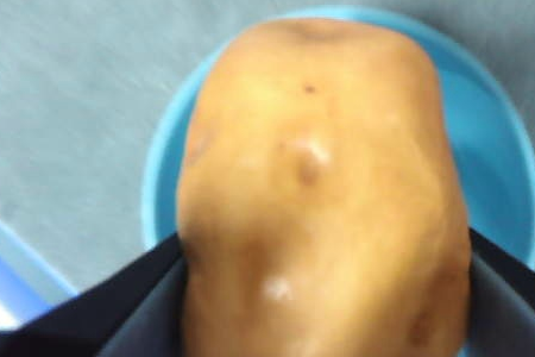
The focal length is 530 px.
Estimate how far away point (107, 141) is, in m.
0.24
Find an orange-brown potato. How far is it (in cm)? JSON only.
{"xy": [322, 214], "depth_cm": 8.7}
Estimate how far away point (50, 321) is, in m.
0.08
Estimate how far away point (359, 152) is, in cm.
9.0
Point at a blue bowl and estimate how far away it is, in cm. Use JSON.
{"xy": [495, 157], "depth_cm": 17.4}
